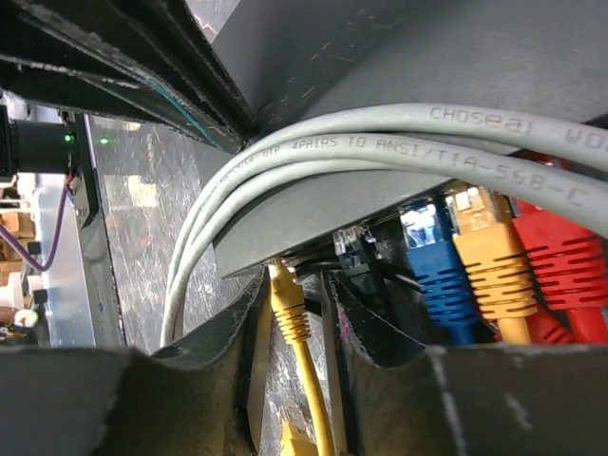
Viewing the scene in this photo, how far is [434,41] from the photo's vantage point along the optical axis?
0.088 m

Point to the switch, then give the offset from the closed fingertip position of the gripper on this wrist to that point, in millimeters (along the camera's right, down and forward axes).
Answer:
(399, 56), offset (27, -65, -54)

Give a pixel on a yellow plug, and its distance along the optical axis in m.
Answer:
(289,306), 0.146 m

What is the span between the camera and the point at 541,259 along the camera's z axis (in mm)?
79

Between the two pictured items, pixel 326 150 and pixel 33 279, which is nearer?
pixel 326 150

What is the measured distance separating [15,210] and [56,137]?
319.3cm

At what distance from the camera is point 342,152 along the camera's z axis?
3.90 inches

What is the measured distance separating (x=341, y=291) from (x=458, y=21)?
78 millimetres

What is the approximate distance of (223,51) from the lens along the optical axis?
157 mm

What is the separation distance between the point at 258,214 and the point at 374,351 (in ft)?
0.275

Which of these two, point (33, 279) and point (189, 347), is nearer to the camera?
point (189, 347)

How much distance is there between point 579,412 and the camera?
0.100 ft

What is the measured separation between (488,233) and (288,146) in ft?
0.202

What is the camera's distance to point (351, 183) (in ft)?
0.356

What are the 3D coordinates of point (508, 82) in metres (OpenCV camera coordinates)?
(0.043, -0.031, 0.077)

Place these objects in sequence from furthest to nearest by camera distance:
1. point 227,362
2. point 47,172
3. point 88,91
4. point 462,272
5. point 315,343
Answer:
point 47,172 > point 315,343 > point 88,91 > point 462,272 > point 227,362

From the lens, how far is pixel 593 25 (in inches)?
2.65

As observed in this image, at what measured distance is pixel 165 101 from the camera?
0.381 feet

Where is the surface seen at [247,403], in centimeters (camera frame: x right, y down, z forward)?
(-1.2, 3.8, 8.1)
